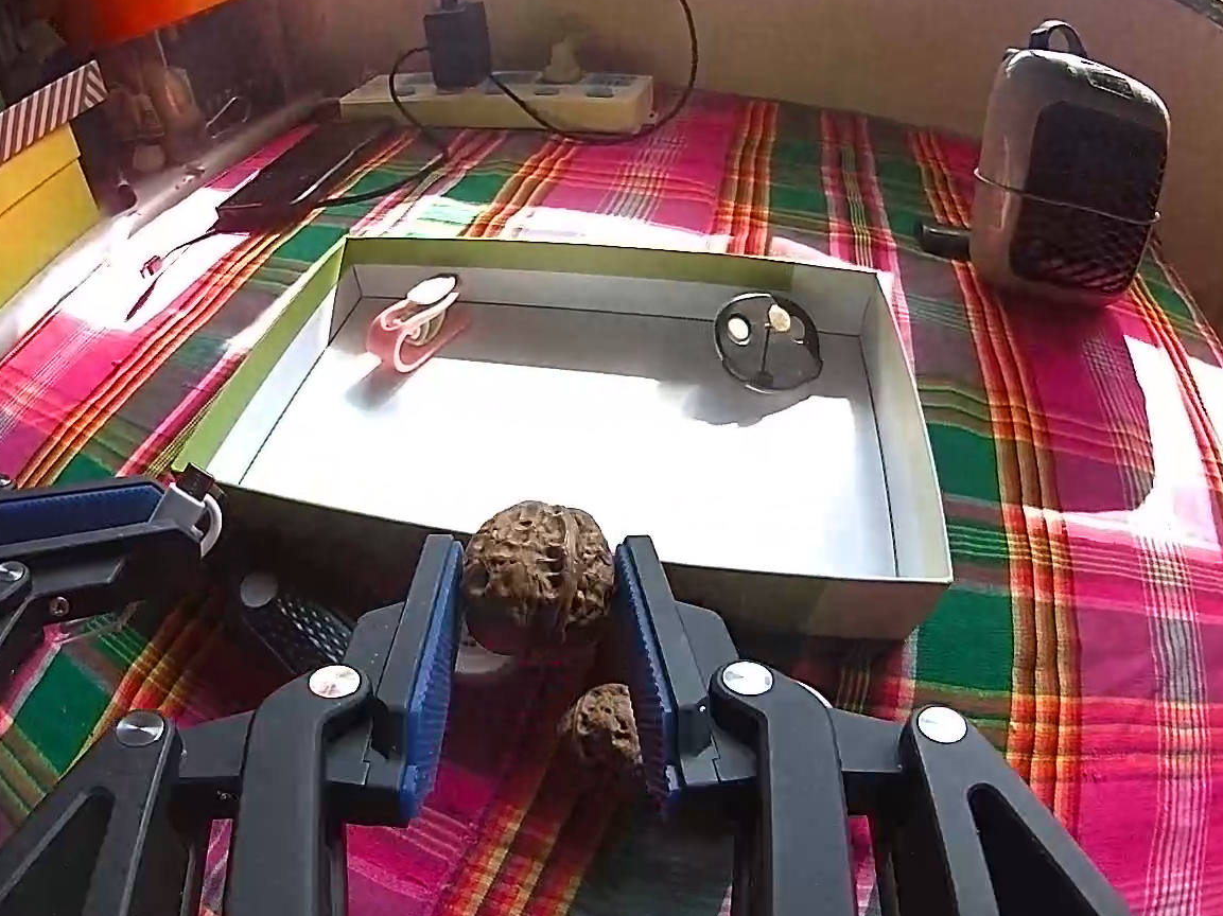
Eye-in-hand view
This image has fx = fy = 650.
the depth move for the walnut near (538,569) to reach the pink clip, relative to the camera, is farther
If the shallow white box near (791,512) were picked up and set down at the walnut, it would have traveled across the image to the left.
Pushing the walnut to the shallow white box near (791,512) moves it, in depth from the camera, farther
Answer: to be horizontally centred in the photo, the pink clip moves right.
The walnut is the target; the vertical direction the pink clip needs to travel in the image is down.
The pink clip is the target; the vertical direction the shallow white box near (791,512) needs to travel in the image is up.
